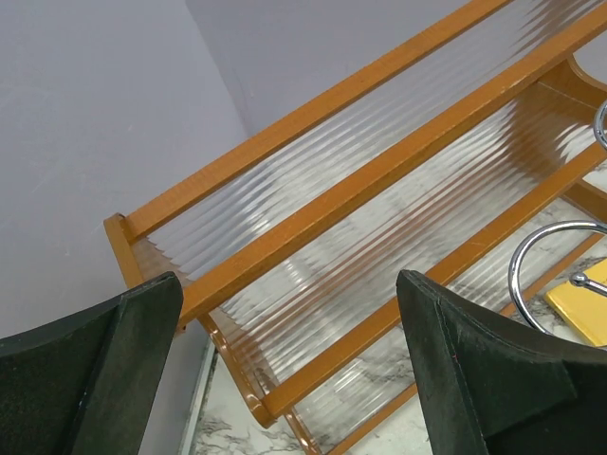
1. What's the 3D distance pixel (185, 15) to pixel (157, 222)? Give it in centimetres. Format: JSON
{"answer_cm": 41.2}
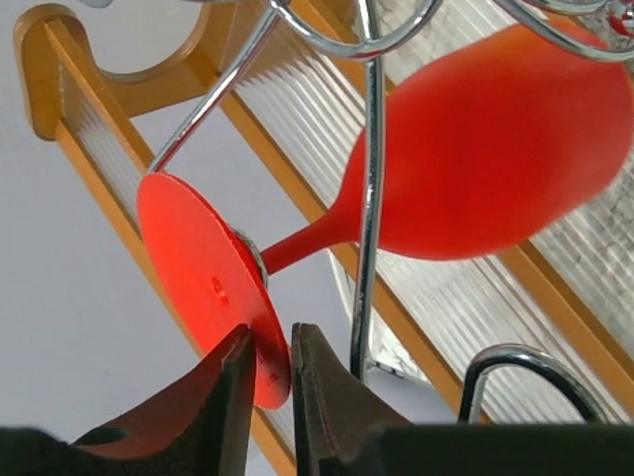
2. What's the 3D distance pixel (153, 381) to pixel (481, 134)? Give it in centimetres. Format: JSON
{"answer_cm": 50.2}
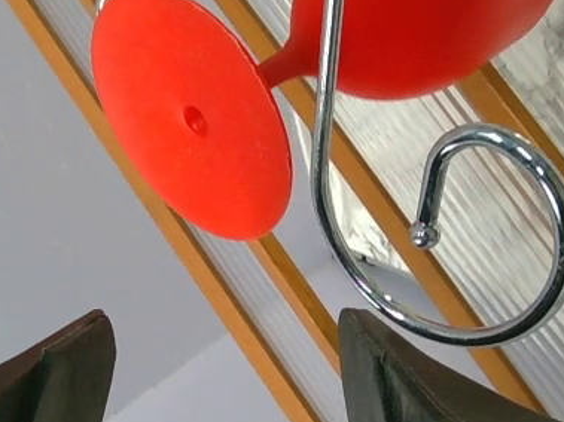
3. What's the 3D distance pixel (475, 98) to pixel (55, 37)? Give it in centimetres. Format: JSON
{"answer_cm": 25.1}
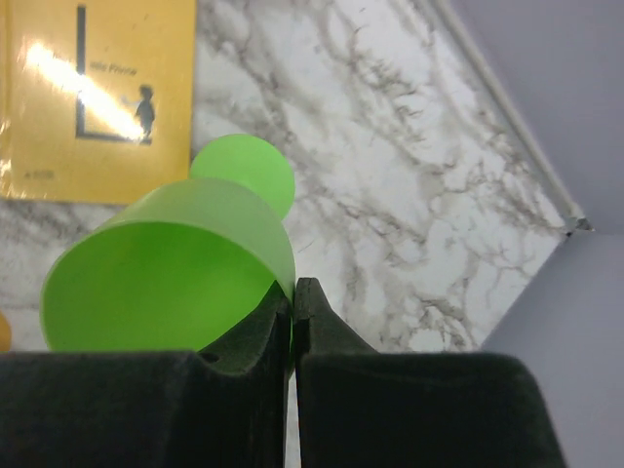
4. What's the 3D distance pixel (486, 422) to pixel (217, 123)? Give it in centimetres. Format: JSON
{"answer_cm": 38.4}
